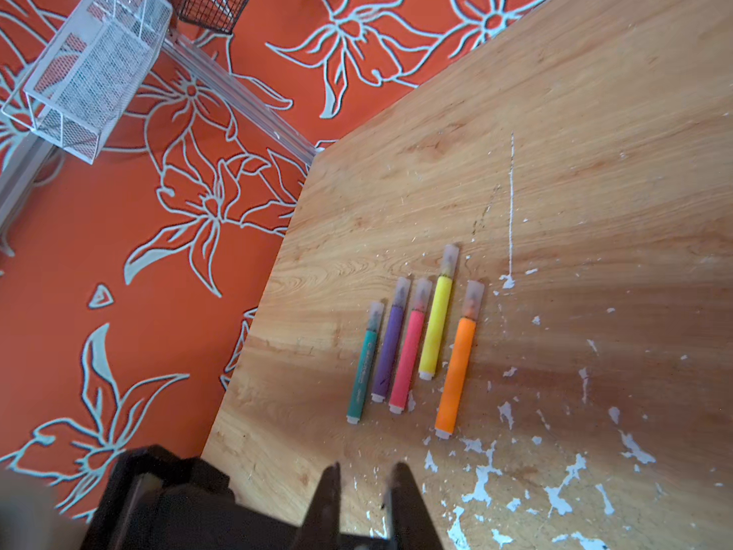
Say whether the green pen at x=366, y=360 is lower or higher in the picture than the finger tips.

higher

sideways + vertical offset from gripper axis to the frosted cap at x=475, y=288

right by 10.5 cm, then down by 5.2 cm

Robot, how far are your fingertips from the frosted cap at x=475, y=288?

about 24.8 cm

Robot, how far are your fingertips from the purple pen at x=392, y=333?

about 28.1 cm

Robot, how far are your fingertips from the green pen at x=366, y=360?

about 29.5 cm

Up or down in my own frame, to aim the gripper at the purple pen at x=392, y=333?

down

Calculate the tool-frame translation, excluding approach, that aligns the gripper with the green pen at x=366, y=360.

right by 0.3 cm, then down by 15.5 cm

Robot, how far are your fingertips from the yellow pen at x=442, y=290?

about 26.5 cm

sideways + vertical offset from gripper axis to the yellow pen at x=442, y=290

right by 8.1 cm, then down by 6.7 cm

